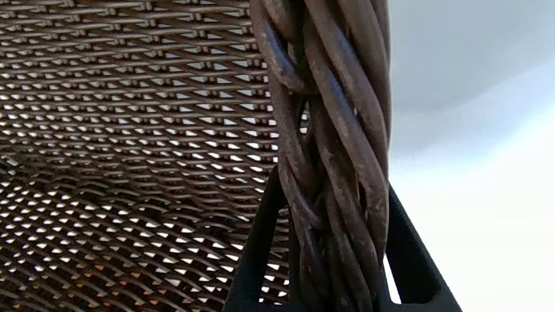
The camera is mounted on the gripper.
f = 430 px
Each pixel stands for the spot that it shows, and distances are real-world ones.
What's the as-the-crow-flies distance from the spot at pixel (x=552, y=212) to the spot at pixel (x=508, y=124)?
6.8 cm.
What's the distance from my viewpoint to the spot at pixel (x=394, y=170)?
28.6 cm.
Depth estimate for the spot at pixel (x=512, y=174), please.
25.5 cm.
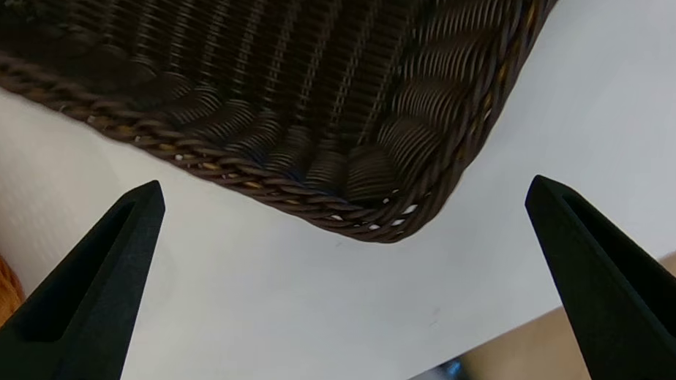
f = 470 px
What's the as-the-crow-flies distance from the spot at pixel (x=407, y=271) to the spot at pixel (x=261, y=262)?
10.4 cm.
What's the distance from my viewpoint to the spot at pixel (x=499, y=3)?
22.8 cm.
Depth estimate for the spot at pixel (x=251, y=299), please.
33.7 cm.
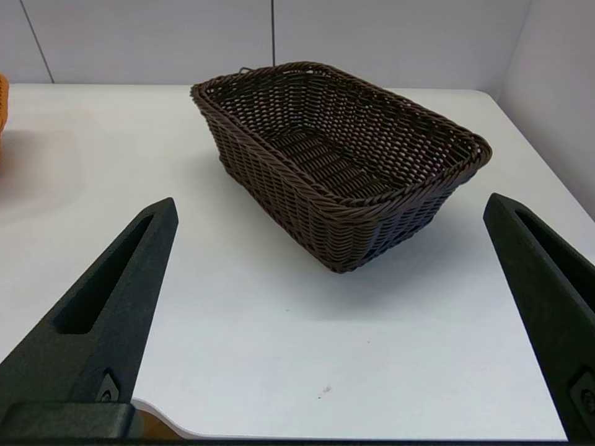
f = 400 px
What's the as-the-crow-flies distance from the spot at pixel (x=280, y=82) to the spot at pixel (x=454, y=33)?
35.0 cm.
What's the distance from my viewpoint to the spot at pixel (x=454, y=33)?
67.9 cm.
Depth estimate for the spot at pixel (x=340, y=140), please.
53.7 cm.
